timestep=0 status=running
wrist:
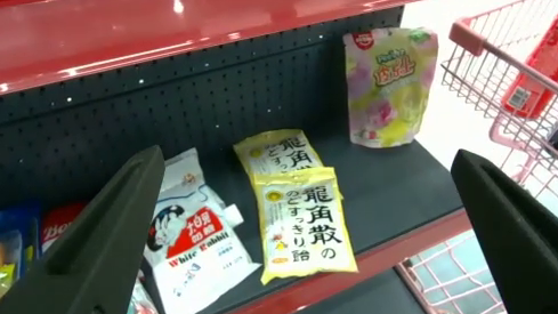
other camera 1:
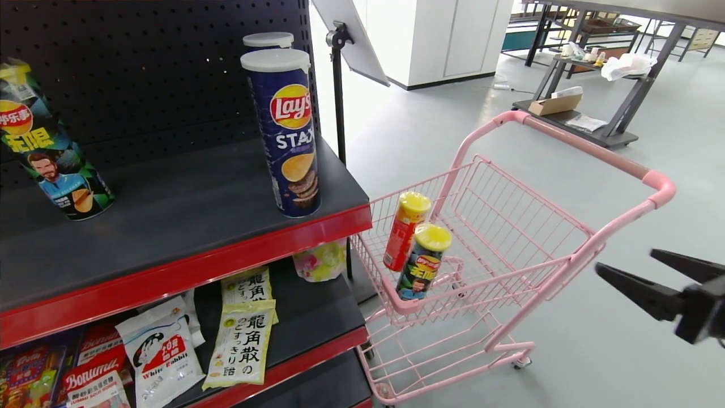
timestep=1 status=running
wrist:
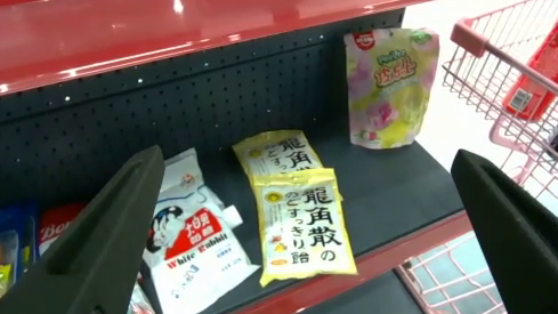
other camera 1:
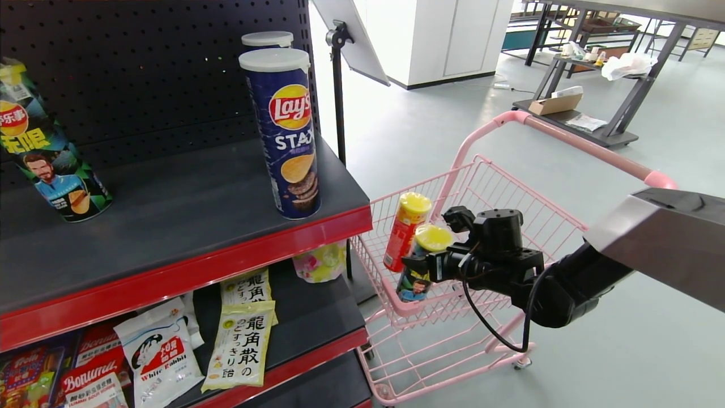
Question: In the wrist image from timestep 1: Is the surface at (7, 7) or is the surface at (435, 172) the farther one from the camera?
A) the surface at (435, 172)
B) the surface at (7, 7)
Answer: A

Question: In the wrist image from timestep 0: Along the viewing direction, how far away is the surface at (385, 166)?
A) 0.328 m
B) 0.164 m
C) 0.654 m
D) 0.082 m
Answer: C

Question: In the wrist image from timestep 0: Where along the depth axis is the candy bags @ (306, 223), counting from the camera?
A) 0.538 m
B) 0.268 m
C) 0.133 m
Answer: A

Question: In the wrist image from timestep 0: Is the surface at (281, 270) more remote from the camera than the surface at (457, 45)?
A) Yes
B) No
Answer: B

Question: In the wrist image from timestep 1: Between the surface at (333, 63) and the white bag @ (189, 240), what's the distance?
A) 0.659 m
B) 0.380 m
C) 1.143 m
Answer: B

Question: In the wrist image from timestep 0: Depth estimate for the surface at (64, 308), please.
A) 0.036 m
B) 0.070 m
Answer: B

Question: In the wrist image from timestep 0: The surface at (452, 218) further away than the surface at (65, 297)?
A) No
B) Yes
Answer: B

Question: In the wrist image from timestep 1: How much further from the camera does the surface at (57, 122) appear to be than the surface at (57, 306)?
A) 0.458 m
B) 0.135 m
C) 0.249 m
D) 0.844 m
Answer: A

